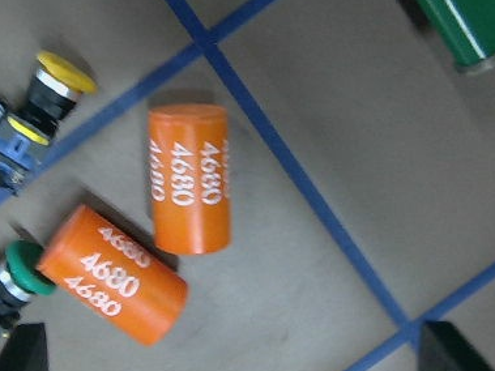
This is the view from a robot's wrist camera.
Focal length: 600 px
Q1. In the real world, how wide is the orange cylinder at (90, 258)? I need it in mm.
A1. 42 mm

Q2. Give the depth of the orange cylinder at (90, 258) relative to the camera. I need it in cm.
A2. 33.3 cm

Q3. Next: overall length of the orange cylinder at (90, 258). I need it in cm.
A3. 8.3 cm

